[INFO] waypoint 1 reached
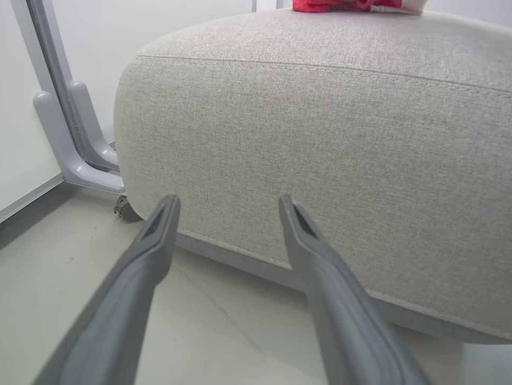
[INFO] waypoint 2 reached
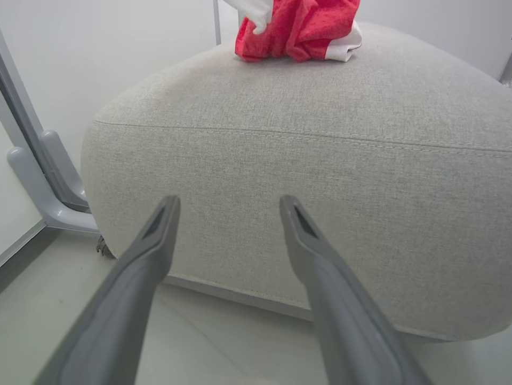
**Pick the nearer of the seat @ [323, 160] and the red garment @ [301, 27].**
The seat

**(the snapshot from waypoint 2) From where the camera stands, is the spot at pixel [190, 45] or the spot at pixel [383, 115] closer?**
The spot at pixel [383, 115]

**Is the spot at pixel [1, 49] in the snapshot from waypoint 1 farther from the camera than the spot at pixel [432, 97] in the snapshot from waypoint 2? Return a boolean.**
True

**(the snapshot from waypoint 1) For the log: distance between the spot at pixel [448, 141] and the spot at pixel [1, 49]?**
Approximately 24 in

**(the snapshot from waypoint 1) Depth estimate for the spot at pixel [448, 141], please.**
Approximately 8 in

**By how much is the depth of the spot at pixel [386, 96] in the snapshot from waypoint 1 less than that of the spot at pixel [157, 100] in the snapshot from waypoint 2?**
4 in

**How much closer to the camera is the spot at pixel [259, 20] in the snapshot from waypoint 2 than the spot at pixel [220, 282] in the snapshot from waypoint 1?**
5 in

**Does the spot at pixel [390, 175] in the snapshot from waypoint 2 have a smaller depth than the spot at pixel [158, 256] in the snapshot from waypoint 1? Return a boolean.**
False

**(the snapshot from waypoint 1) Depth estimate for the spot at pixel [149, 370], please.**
Approximately 13 in

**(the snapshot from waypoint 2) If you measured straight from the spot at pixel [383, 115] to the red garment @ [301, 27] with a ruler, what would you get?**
Approximately 6 in

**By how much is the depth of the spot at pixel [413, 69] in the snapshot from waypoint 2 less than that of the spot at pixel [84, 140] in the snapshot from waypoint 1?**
10 in

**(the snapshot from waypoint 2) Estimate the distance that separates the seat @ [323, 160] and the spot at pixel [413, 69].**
Approximately 7 in

